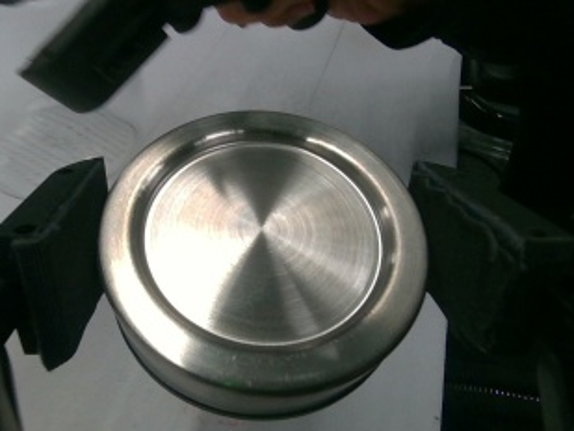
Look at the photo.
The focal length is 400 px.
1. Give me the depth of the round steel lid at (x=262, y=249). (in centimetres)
8.4
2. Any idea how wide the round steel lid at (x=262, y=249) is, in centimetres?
6.6
